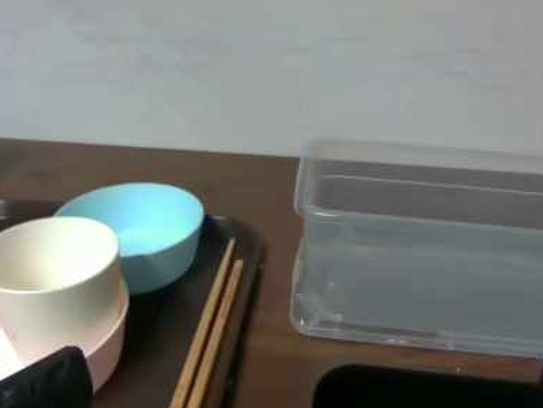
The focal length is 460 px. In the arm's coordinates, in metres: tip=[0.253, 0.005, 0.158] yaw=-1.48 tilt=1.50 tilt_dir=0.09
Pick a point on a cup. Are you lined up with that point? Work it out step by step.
Cup: pixel (48, 267)
Spot straight below the gripper: below the image
Error right in the image ≈ -0.156 m
Error up in the image ≈ 0.162 m
Image right, in the arm's axes = (cos(yaw), sin(yaw)) = (cos(-1.48), sin(-1.48)) = (0.091, -0.996)
Image up, in the arm's axes = (-sin(yaw), cos(yaw)) = (0.996, 0.091)
Move = error right × image right + error up × image up = -0.156 × (0.091, -0.996) + 0.162 × (0.996, 0.091) = (0.147, 0.170) m
New position = tip + move = (0.253, 0.005) + (0.147, 0.170) = (0.400, 0.175) m
Distance to move = √(0.147² + 0.170²) = 0.225 m
Lined up (within 0.02 m)? 0.225 ≥ 0.02, so no
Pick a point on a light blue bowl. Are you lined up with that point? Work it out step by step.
Light blue bowl: pixel (151, 212)
Spot straight below the gripper: below the image
Error right in the image ≈ -0.142 m
Error up in the image ≈ 0.307 m
Image right, in the arm's axes = (cos(yaw), sin(yaw)) = (cos(-1.48), sin(-1.48)) = (0.091, -0.996)
Image up, in the arm's axes = (-sin(yaw), cos(yaw)) = (0.996, 0.091)
Move = error right × image right + error up × image up = -0.142 × (0.091, -0.996) + 0.307 × (0.996, 0.091) = (0.293, 0.169) m
New position = tip + move = (0.253, 0.005) + (0.293, 0.169) = (0.546, 0.174) m
Distance to move = √(0.293² + 0.169²) = 0.338 m
Lined up (within 0.02 m)? 0.338 ≥ 0.02, so no
